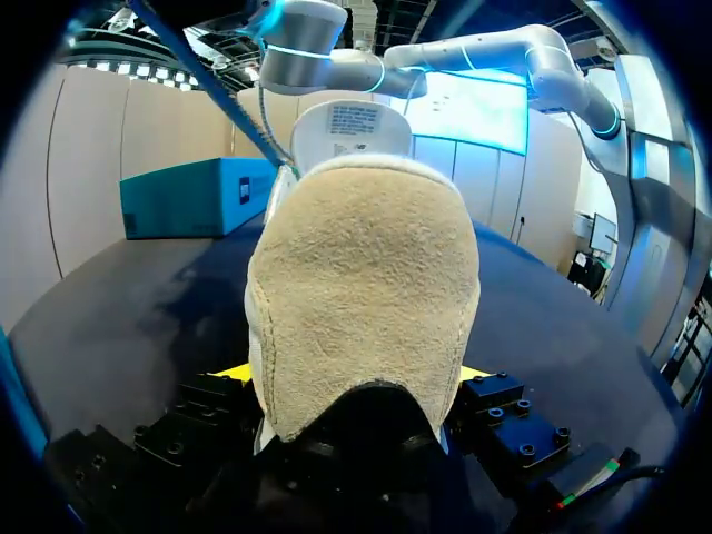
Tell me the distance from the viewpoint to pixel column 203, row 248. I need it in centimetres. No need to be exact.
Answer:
32 cm.
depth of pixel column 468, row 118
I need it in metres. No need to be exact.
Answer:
1.26 m.
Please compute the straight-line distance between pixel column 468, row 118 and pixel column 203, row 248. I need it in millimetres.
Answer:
1760 mm.
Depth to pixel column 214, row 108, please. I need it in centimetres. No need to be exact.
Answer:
182 cm.
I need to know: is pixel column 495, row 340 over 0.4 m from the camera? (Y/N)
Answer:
N.
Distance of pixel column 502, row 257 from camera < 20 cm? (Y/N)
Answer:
N.
